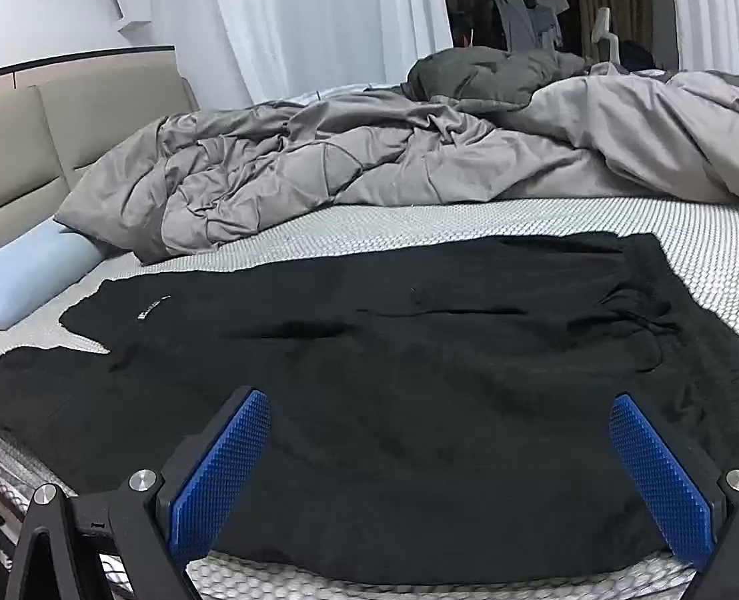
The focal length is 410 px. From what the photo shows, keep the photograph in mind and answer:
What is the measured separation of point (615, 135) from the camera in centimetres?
51.9

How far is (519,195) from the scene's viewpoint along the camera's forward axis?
0.65m

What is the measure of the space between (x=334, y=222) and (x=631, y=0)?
464.5 cm

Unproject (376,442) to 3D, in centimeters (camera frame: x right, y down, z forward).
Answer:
(0.2, 8.4, 23.5)

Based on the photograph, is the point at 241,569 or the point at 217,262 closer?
the point at 241,569

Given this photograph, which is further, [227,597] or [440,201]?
[440,201]

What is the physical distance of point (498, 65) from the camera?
0.76 meters

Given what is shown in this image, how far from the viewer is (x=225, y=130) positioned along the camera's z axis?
103.5 centimetres

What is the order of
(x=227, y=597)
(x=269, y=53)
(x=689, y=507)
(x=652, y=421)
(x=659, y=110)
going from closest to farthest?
(x=689, y=507) → (x=652, y=421) → (x=227, y=597) → (x=659, y=110) → (x=269, y=53)

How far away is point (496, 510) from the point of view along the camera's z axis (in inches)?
6.89

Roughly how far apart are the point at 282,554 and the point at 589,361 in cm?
22.2

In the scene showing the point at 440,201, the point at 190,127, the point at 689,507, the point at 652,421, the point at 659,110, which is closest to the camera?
the point at 689,507

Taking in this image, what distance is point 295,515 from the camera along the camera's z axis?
202 millimetres

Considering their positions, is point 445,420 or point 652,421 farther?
point 445,420

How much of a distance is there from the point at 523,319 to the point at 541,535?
17.4cm

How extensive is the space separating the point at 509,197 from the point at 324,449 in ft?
1.83

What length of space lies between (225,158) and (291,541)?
1.00 m

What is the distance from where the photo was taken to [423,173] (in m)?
0.73

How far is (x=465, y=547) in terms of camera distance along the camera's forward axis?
16.6 cm

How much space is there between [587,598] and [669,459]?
5.41 inches

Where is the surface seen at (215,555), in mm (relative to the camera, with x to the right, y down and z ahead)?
(-104, 162, 214)

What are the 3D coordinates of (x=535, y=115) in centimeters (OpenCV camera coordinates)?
(28.9, -33.0, 63.8)

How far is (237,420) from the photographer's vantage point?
0.327 ft
